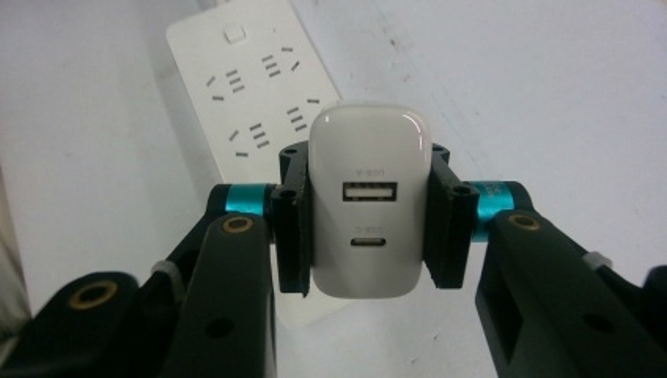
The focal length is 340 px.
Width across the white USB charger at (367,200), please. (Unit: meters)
Best guess: 0.030 m.
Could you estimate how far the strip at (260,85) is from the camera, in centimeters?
21.9 cm.
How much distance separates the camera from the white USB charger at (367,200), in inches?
The white USB charger at (367,200) sits about 3.5 in away.
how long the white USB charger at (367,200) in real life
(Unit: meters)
I'd put the white USB charger at (367,200) at 0.054 m.
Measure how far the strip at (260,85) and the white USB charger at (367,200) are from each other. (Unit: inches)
About 6.2 in.
